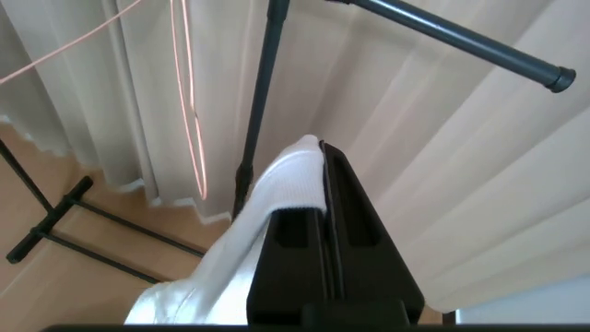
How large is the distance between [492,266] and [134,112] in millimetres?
1305

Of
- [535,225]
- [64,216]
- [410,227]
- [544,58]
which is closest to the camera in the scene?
[544,58]

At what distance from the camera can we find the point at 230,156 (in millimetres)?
1081

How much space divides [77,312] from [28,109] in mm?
837

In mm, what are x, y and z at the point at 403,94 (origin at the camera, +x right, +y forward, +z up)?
(241, 658, 158)

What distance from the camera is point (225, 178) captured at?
1192 millimetres

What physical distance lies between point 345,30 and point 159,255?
3.738 ft

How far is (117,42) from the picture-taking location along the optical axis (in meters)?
0.746

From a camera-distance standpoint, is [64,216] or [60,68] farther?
[64,216]

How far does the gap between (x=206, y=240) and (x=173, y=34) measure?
90.0 centimetres

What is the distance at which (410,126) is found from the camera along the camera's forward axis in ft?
2.370

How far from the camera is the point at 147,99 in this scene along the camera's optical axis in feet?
2.916

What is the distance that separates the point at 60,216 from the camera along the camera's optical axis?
1.232m

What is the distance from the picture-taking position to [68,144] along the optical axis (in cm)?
140.6

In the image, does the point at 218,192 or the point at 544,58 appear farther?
the point at 218,192

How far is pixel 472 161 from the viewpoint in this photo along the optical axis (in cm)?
73.1

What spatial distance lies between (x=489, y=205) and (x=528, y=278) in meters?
0.441

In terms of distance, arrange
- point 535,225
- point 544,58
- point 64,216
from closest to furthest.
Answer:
point 544,58
point 535,225
point 64,216

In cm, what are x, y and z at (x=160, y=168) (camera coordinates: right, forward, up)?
(-52.0, 117.7, -0.6)

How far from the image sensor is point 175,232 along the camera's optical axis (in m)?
1.328

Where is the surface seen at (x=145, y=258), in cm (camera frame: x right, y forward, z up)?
(-61.4, 123.8, -38.1)

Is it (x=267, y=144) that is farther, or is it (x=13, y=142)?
(x=13, y=142)

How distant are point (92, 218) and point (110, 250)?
0.174 metres
